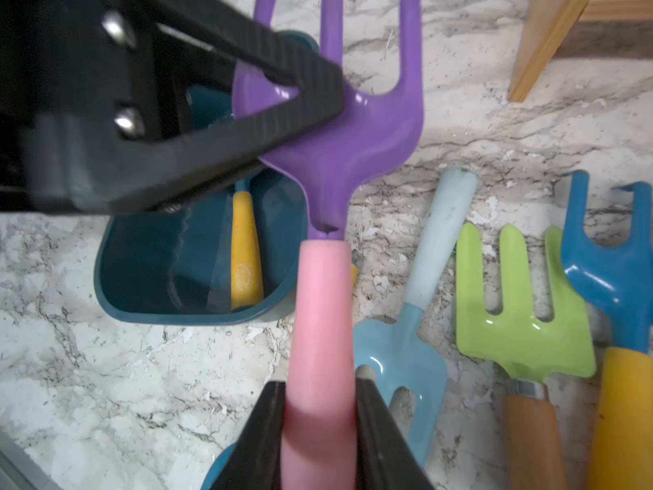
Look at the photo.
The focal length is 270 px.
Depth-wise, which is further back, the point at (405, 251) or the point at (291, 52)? The point at (405, 251).
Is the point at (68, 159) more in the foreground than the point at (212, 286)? Yes
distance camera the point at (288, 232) Looks like 24.0 cm.
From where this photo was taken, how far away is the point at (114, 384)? Depth: 22.6 cm.
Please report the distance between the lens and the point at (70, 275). Estimated at 28.4 cm.
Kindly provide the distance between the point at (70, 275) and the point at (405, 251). 34.8 cm
